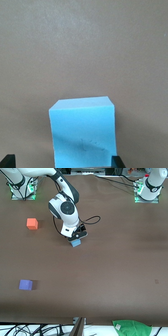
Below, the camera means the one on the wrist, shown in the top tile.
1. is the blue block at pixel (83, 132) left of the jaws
Nope
